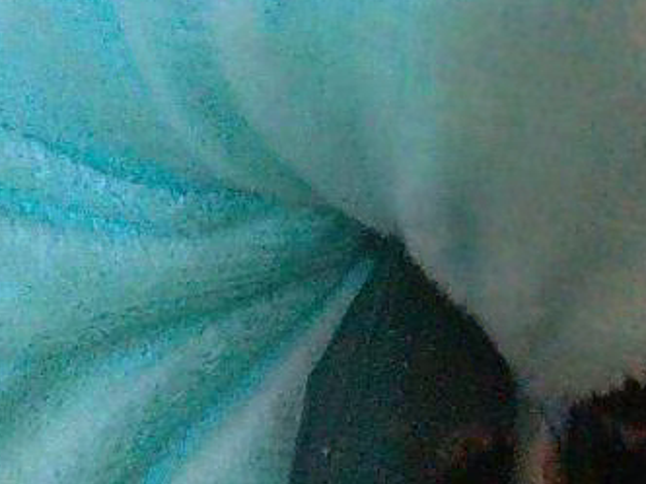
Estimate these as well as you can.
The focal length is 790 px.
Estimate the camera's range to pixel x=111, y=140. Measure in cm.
7.9 cm.
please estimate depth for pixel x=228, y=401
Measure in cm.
9.0 cm.
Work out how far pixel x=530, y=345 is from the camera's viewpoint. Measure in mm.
66 mm.
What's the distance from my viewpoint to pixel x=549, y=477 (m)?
0.071 m.
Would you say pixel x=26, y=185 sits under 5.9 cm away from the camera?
No.
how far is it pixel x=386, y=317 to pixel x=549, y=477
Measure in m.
0.020 m.
